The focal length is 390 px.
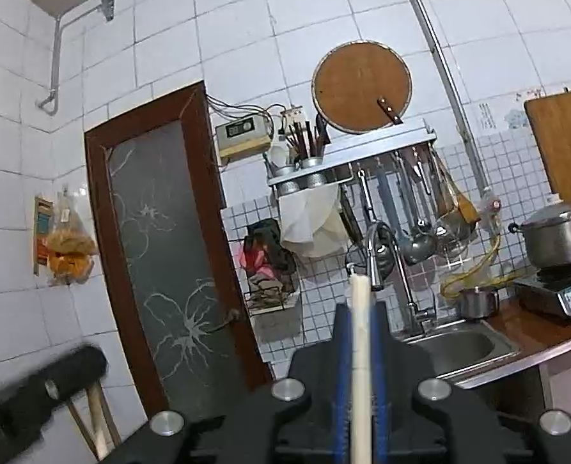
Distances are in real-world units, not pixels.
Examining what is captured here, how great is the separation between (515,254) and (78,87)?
81.84 inches

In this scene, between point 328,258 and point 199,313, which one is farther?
point 199,313

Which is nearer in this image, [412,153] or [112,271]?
[412,153]

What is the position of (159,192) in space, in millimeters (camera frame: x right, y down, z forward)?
(-526, -158, 1572)

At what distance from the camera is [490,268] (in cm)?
122.4

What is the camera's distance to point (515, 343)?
799mm

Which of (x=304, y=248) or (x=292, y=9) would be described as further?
(x=292, y=9)

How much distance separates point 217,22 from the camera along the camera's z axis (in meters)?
1.53

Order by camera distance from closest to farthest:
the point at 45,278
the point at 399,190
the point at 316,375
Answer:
1. the point at 316,375
2. the point at 399,190
3. the point at 45,278

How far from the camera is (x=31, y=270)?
144.8 cm

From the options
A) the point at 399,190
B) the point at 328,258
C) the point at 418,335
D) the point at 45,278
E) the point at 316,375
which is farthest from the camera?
the point at 45,278

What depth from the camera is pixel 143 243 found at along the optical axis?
62.47 inches

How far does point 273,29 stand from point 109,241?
1132 millimetres

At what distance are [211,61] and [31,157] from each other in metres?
0.98

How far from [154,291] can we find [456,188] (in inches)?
48.92

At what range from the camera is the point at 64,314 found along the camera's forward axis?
1.57 meters

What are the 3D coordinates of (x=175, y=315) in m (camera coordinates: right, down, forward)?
(-0.457, 0.338, 1.549)

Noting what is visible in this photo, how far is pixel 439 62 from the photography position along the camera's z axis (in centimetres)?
131.1

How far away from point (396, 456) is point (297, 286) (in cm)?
134.0

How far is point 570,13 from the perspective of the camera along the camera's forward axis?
1192 millimetres

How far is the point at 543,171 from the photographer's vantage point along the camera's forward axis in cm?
121.4

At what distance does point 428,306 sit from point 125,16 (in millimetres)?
1898

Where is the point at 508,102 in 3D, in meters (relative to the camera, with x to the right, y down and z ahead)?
(0.826, -0.491, 1.257)
